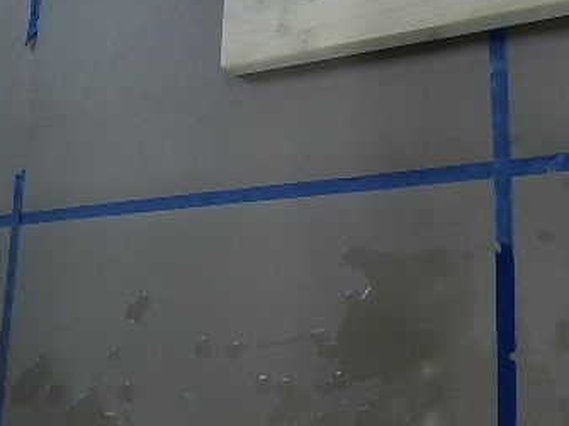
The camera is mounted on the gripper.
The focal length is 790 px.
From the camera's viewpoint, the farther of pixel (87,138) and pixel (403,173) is pixel (87,138).
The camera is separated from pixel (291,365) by 485 mm.
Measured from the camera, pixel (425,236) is 452 mm away.
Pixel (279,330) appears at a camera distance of 494 mm.
